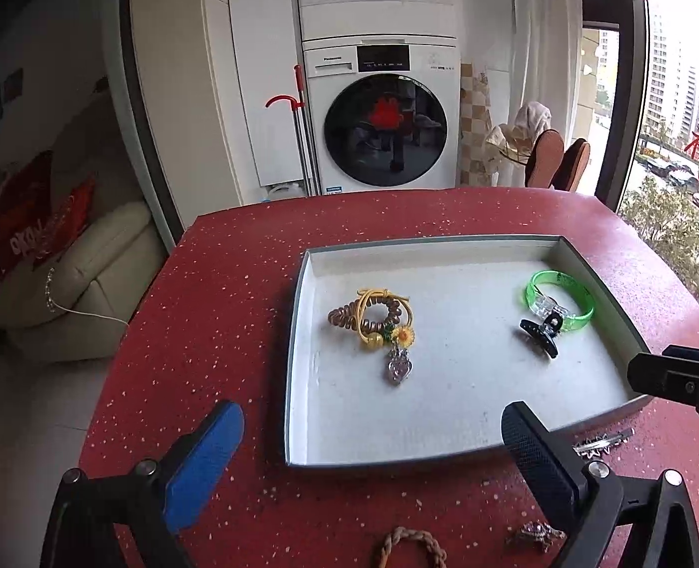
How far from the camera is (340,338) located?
257 millimetres

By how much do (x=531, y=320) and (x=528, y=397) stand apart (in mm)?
83

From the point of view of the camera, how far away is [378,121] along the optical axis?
1107mm

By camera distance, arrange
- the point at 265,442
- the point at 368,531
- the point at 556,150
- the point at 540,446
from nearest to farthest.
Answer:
the point at 540,446 → the point at 368,531 → the point at 265,442 → the point at 556,150

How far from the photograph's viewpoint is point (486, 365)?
21.7 centimetres

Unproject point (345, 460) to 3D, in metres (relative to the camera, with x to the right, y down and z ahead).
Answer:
(-0.004, 0.114, 0.177)

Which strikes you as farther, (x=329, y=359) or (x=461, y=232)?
(x=461, y=232)

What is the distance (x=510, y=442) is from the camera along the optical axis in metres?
0.09

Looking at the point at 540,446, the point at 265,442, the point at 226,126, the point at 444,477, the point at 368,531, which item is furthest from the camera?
the point at 226,126

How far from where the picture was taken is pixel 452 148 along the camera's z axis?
120.6 centimetres

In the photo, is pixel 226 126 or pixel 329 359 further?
pixel 226 126

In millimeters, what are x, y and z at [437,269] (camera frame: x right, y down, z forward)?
(91, -15, 313)

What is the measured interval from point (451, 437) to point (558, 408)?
0.09 meters

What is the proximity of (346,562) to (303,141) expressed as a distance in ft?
3.55

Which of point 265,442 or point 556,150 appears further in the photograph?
point 556,150

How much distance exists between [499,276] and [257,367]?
25.2 cm

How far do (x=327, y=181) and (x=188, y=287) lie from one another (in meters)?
1.04

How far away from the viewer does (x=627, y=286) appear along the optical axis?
0.27m

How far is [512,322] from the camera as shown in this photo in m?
0.25

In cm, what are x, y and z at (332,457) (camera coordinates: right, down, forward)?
(-1.3, 11.3, 18.0)

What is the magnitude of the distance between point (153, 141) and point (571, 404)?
120.6 centimetres

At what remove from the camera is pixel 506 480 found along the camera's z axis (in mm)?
150

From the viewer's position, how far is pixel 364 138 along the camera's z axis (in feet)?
3.79
